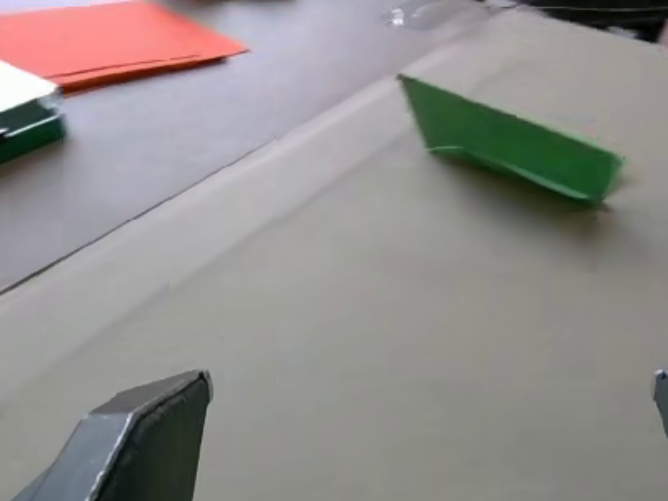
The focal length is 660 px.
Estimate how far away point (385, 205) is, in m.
0.36
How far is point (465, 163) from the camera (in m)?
0.40
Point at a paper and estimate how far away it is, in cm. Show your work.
Position in the image: (467, 128)
Edge pixels: (411, 111), (611, 183)
Size in the image = √((611 - 411)² + (183 - 111)²) = 213 px
Real size ≈ 12.9 cm
Distance from the camera = focal length × real size / size in the image = 660 × 12.9 / 213 = 40.0 cm
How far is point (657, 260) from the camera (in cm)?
33.7
